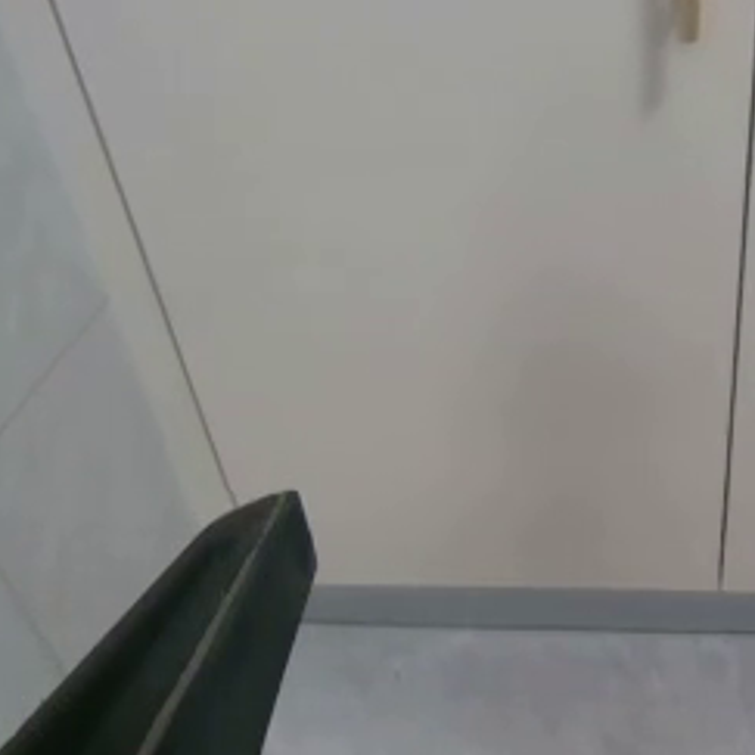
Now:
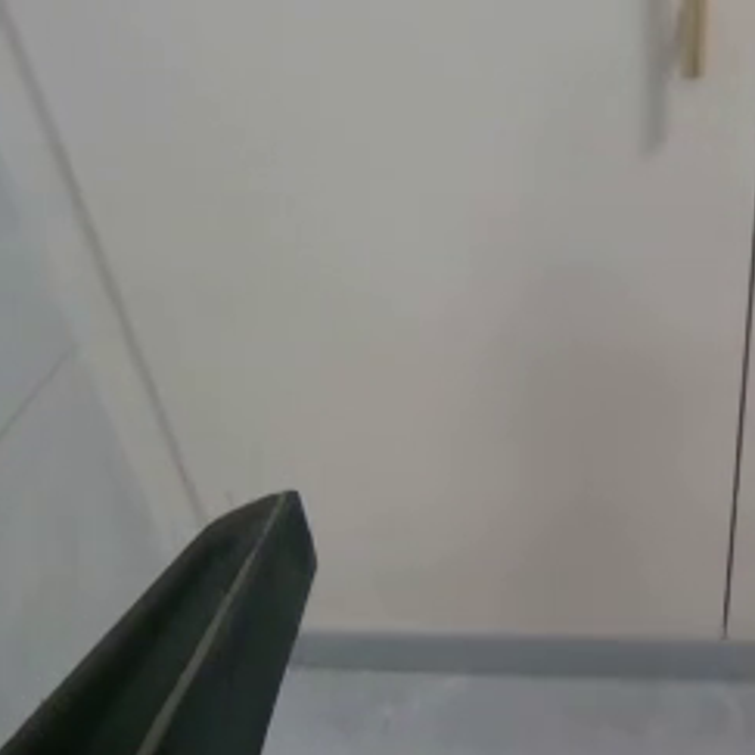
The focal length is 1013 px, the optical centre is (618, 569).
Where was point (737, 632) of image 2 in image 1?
[733, 584]
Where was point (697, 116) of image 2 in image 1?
[690, 78]
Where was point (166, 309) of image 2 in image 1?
[191, 266]
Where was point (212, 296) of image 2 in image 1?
[235, 254]
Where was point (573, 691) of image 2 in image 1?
[576, 644]
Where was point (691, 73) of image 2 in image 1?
[687, 38]
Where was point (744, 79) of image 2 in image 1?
[733, 42]
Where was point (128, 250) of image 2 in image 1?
[156, 209]
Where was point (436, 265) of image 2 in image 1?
[445, 223]
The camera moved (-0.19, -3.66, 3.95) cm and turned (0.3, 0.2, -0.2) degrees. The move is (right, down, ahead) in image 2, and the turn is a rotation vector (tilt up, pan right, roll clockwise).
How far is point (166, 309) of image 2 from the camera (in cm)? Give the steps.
In image 1: (191, 266)
Lens distortion: small
Without the rotation = (191, 266) rotated by (-0.3, -0.2, 0.2) degrees = (189, 270)
Shift in y = 270 − 309 = -39 px
Pixels from centre = 270 − 569 = -299 px
Depth = (focal length × move down − pixels from centre × move ahead) / shift = (1013 × (-3.66) − (-299) × 3.95) / (-39) = (-3707.58 − (-1181.05)) / (-39) = -2526.53 / (-39) = 64.8 cm
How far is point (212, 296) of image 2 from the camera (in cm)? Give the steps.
In image 1: (235, 254)
Lens distortion: small
Without the rotation = (235, 254) rotated by (-0.3, -0.2, 0.2) degrees = (233, 258)
Shift in y = 258 − 296 = -38 px
Pixels from centre = 258 − 569 = -311 px
Depth = (focal length × move down − pixels from centre × move ahead) / shift = (1013 × (-3.66) − (-311) × 3.95) / (-38) = (-3707.58 − (-1228.45)) / (-38) = -2479.13 / (-38) = 65.2 cm
